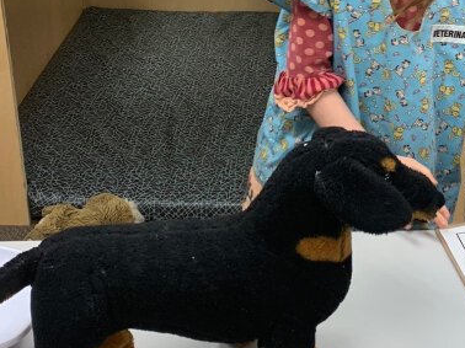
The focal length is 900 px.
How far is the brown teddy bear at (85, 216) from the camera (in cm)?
156.2
